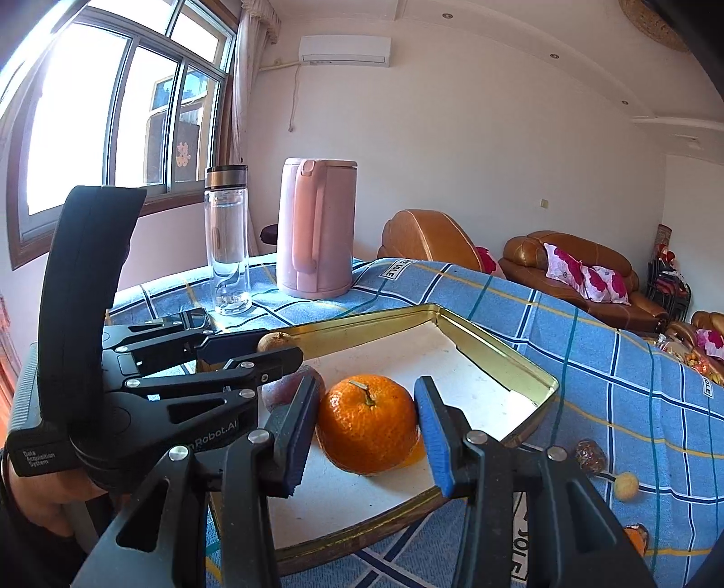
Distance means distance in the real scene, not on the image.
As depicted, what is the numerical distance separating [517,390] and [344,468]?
224 millimetres

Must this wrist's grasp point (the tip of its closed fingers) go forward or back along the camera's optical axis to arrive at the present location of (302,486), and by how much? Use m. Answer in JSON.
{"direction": "forward", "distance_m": 0.028}

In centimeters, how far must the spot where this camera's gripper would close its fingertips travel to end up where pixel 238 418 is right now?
6.1

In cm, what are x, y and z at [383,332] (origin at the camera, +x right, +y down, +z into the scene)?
(2.1, 2.5, 32.7)

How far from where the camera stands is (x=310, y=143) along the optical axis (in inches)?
82.63

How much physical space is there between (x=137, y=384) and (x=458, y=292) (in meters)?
0.41

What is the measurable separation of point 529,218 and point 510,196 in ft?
1.03

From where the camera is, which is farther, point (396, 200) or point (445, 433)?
point (396, 200)

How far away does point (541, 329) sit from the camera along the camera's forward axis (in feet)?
1.09

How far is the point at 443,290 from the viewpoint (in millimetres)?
420

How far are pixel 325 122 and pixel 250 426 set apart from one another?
2.57m

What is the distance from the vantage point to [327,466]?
176mm

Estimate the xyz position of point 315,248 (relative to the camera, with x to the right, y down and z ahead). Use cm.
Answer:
(-7.4, -9.3, 40.3)

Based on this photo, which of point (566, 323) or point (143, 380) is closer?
point (143, 380)

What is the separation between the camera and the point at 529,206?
227.2 centimetres

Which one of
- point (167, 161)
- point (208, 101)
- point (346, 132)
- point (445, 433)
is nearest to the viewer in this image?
point (445, 433)

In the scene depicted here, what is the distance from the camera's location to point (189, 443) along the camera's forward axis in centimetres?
7.8

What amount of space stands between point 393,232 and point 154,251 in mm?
1457

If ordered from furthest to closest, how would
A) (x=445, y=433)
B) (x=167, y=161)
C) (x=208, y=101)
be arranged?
1. (x=208, y=101)
2. (x=167, y=161)
3. (x=445, y=433)

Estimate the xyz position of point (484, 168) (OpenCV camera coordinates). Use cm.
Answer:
(110.4, -131.9, 215.8)

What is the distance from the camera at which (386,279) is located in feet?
1.52

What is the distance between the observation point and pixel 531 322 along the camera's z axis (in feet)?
1.12

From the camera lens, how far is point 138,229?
1.01 metres

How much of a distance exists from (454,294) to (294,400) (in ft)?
1.18

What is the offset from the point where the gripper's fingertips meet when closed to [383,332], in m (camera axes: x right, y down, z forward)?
(0.021, -0.012, 0.199)

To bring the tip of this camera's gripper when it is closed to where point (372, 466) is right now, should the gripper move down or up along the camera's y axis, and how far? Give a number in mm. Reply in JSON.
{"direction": "down", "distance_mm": 25}

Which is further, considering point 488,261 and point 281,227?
point 488,261
